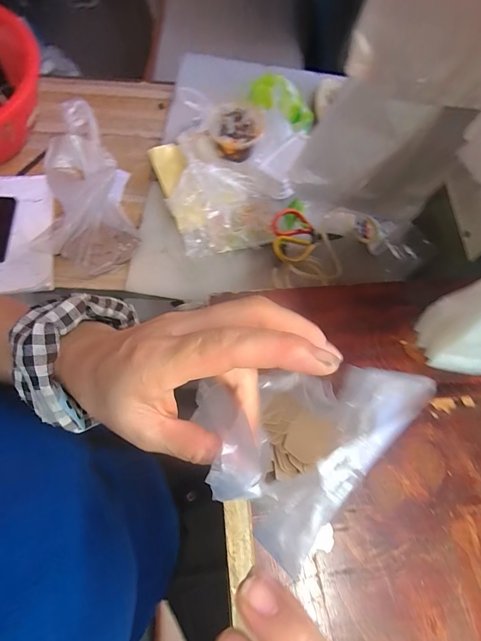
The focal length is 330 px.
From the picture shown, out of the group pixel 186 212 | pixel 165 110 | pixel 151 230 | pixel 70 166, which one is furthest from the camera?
pixel 165 110

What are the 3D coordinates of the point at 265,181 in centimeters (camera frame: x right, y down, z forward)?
(4.6, -27.8, 77.1)

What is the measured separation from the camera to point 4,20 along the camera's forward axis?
2.636 feet

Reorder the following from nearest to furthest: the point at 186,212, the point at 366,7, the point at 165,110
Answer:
the point at 366,7
the point at 186,212
the point at 165,110

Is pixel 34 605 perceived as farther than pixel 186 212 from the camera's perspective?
No

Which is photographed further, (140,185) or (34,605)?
(140,185)

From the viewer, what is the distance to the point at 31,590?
0.159 m

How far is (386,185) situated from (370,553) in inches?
19.82

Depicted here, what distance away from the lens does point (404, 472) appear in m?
0.416

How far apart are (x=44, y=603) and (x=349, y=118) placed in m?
0.549

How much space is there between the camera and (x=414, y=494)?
40.5cm

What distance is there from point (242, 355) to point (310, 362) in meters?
0.026

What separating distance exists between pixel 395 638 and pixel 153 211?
0.868m

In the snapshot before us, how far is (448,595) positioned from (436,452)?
0.552 feet

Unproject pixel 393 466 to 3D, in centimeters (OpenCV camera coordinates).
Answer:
(19.7, 19.8, 41.8)

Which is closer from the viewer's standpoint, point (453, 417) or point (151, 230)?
point (453, 417)

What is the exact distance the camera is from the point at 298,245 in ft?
2.453

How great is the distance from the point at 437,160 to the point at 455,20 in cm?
19.7

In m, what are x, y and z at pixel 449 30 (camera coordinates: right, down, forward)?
(0.173, -0.235, 0.341)

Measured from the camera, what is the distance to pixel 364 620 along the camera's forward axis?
13.50 inches

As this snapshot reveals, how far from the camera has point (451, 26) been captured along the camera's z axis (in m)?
0.339

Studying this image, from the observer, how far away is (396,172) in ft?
1.703

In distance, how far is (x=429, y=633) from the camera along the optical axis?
1.127ft
